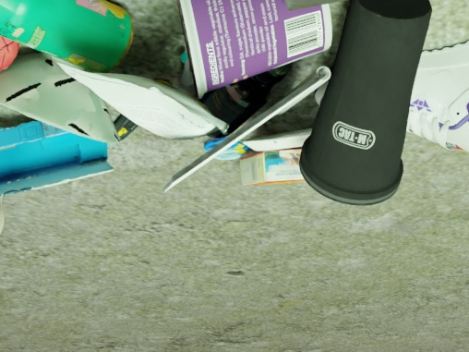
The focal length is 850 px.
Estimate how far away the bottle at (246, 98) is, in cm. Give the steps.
Edges: (223, 121), (291, 63)
Actual size ≈ 9.7 cm
Size in pixels = √((291 - 223)² + (121 - 63)²) = 89 px
Depth = focal length · actual size / size in pixels = 850 · 9.7 / 89 = 92.6 cm
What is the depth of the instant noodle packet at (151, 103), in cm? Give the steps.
Edges: (54, 58), (205, 135)
Actual size ≈ 16.0 cm
Size in pixels = √((205 - 54)² + (135 - 58)²) = 169 px
Depth = focal length · actual size / size in pixels = 850 · 16.0 / 169 = 80.5 cm
